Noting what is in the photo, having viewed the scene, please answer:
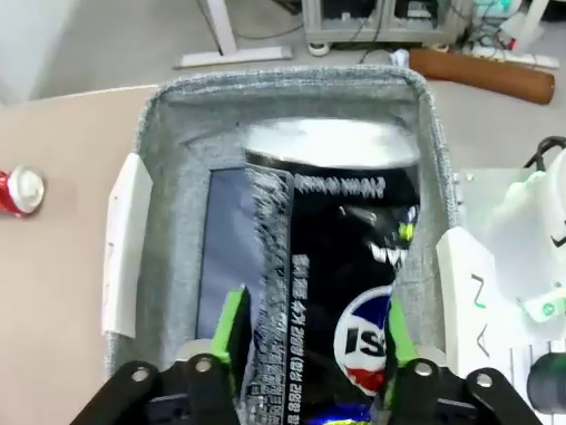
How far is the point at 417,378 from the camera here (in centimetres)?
10.1

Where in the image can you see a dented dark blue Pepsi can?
(331, 282)

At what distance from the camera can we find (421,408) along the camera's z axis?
0.089m

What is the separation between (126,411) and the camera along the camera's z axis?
3.53 inches

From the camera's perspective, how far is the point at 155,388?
0.100 meters

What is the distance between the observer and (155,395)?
0.327 ft

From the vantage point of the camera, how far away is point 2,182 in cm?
37.4
